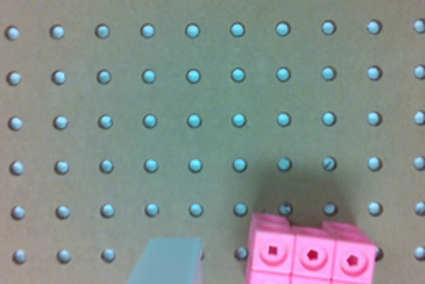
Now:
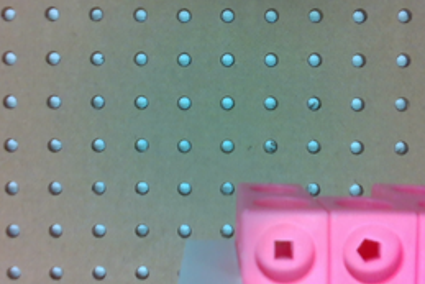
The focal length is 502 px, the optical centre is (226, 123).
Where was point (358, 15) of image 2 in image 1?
[373, 72]
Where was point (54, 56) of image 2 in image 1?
[62, 120]
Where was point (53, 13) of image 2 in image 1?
[59, 77]
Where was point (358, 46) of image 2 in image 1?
[374, 104]
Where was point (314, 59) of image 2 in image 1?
[328, 118]
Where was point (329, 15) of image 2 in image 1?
[342, 73]
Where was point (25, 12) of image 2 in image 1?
[31, 76]
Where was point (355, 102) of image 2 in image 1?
[372, 162]
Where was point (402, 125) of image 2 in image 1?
[422, 185]
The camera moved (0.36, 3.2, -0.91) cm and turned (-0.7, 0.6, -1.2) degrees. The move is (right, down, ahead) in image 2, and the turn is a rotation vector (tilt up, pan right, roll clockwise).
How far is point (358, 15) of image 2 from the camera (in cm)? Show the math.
In image 1: (373, 72)
Lens distortion: small
Without the rotation = (373, 72) rotated by (0.7, -0.6, 1.2) degrees = (369, 69)
Parallax in y = 69 - 15 = 54 px
Pixels from centre = 69 - 123 = -54 px
Depth = (focal length · move down - pixels from centre · move ahead) / parallax = (502 · 3.2 - (-54) · (-0.91)) / 54 = (1606.4 - 49.14) / 54 = 1557.26 / 54 = 28.8 cm
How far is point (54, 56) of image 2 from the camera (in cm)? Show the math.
In image 1: (62, 120)
Lens distortion: small
Without the rotation = (62, 120) rotated by (0.7, -0.6, 1.2) degrees = (56, 110)
Parallax in y = 110 - 56 = 54 px
Pixels from centre = 110 - 123 = -13 px
Depth = (focal length · move down - pixels from centre · move ahead) / parallax = (502 · 3.2 - (-13) · (-0.91)) / 54 = (1606.4 - 11.83) / 54 = 1594.57 / 54 = 29.5 cm
